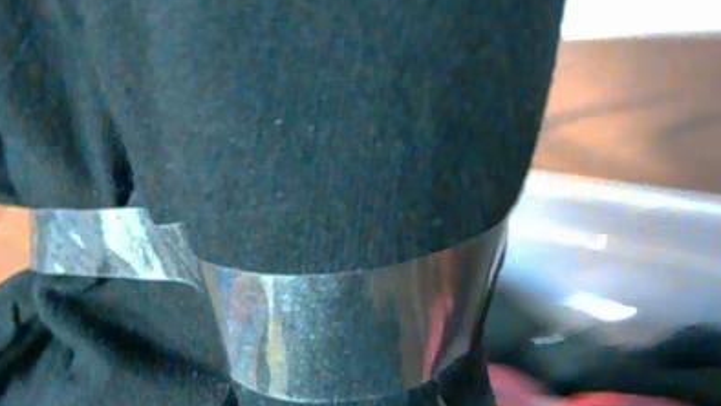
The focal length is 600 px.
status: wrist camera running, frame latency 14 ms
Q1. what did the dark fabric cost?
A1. I can't tell the fabric's price from a photo.

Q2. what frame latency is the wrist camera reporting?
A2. The wrist camera is reporting a frame latency of 14 ms.

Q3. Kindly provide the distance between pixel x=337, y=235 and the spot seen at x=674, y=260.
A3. about 26.7 cm

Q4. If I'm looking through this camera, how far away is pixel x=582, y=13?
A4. about 49.0 cm

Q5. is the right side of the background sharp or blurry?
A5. The right side of the background is blurry.

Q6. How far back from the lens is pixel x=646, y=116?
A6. about 44.3 cm

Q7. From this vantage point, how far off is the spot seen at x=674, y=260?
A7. about 28.4 cm

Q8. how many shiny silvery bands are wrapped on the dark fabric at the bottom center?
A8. There is one shiny band at the bottom center.

